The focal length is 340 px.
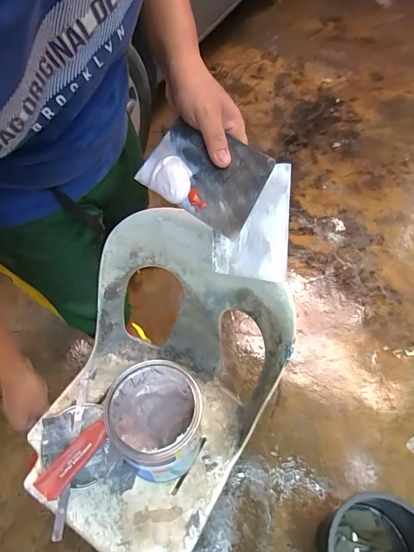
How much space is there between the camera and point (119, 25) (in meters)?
0.30

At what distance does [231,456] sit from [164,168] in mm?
588

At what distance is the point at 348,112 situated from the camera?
2046 millimetres

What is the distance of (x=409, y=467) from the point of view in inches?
40.99

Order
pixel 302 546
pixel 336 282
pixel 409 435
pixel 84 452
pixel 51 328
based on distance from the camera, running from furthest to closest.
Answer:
pixel 336 282 > pixel 51 328 > pixel 409 435 > pixel 302 546 > pixel 84 452

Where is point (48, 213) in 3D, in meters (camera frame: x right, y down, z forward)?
(-0.252, -0.100, 0.547)

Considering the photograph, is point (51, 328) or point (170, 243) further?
point (51, 328)

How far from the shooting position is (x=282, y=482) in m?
1.04

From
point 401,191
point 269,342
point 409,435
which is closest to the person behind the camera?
point 269,342

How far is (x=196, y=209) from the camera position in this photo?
0.39m

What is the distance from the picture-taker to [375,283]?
1416 millimetres

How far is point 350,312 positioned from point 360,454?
51.0cm

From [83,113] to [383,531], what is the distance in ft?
3.88

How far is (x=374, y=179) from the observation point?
1.75m

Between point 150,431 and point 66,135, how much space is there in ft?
1.94

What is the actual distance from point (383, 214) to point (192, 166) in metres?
1.51

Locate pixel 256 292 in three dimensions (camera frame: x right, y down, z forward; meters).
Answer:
(0.081, 0.026, 0.560)

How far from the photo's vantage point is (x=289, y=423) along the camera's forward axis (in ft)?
3.70

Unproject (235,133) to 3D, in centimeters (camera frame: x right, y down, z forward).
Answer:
(3.1, -15.8, 38.1)

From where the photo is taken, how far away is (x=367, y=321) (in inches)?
52.47

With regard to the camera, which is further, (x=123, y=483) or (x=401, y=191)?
(x=401, y=191)

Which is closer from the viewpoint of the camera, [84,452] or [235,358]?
[84,452]

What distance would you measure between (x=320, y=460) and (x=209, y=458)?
1.749 feet
